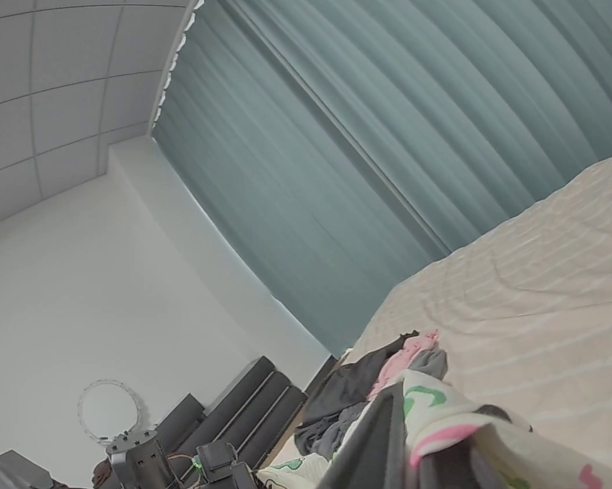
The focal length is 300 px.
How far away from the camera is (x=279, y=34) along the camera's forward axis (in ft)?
5.400

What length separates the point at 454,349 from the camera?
27.14 inches

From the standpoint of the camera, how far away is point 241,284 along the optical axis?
2.765 metres

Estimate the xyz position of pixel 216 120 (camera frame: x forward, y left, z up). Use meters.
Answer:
(2.315, 0.746, 0.950)

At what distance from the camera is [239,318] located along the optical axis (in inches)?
102.77

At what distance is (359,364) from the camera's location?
886 millimetres

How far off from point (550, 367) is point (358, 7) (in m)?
1.748

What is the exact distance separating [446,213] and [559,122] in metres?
0.771

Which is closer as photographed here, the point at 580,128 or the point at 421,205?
the point at 580,128

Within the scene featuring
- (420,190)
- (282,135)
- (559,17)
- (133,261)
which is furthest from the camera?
(133,261)

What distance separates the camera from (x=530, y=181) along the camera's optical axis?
1160 millimetres

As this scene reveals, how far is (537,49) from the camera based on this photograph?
88.8 cm

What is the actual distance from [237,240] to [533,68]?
2562mm

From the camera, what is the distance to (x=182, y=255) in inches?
103.49

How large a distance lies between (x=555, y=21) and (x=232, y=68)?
6.593ft

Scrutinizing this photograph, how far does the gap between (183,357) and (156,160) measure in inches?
72.07

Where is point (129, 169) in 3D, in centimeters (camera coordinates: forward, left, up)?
(270.8, 169.1, 65.8)

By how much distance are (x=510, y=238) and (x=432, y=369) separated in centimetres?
62.4

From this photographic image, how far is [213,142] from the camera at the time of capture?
95.89 inches

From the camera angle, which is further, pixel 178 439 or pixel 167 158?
pixel 167 158

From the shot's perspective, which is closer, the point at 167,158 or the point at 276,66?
the point at 276,66

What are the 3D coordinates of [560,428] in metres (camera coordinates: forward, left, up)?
(0.278, -0.332, -0.273)

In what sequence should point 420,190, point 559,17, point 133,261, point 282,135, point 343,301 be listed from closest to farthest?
1. point 559,17
2. point 420,190
3. point 282,135
4. point 343,301
5. point 133,261
